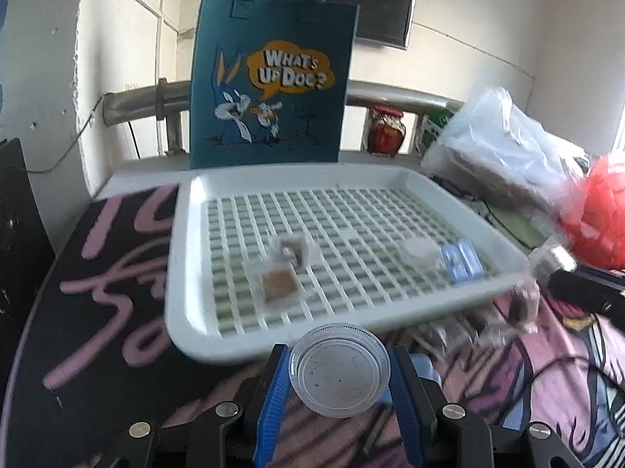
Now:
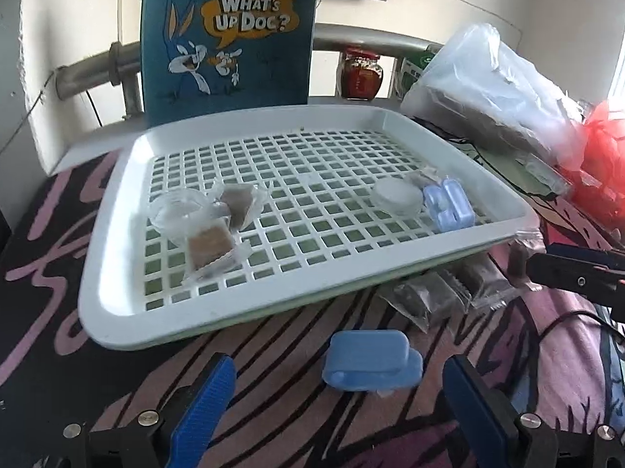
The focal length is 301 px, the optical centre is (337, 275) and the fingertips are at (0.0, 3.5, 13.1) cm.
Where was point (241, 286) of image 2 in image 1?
[302, 321]
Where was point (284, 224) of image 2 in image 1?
[331, 272]
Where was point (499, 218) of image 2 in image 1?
[503, 271]
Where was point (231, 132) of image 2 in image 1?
[275, 184]
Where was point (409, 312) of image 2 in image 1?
[430, 345]
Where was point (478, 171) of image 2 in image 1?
[487, 231]
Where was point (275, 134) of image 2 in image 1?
[314, 189]
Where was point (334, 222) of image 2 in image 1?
[370, 272]
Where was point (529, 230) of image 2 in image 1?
[527, 281]
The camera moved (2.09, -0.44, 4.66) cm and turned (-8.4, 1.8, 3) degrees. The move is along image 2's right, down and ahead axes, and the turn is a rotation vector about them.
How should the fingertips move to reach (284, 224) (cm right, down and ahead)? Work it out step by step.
Same point in image 1: (331, 272)
Lens distortion: small
Without the rotation = (331, 272) rotated by (8.4, -1.8, -3) degrees = (320, 228)
Shift in x = 320 - 284 = 36 px
Pixels from centre = 320 - 337 = -17 px
Depth = (focal length × move right - pixels from centre × move ahead) / shift = (301 × 2.09 - (-17) × 4.66) / 36 = (629.09 - (-79.22)) / 36 = 708.31 / 36 = 19.7 cm
Right of the camera = (x - centre x) × depth / focal length = (284 - 337) × 19.7 / 301 = -3.5 cm
Down from the camera = (y - centre y) × depth / focal length = (224 - 275) × 19.7 / 301 = -3.3 cm
Offset = (right, down, depth) - fingertips = (-3.5, -3.3, 19.7) - (0.0, 3.5, 13.1) = (-3.5, -6.8, 6.6) cm
Would closing now pinch that exact spot? no
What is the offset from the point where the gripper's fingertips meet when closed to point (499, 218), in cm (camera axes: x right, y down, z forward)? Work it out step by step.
Same point in image 1: (503, 271)
Lens distortion: too large to triangulate
Depth by eye ≈ 23.5 cm
Right of the camera ≈ 14.3 cm
Down from the camera ≈ -5.1 cm
Offset = (right, down, depth) - fingertips = (14.3, -5.1, 23.5) - (0.0, 3.5, 13.1) = (14.3, -8.6, 10.4) cm
Would closing now pinch that exact spot? no
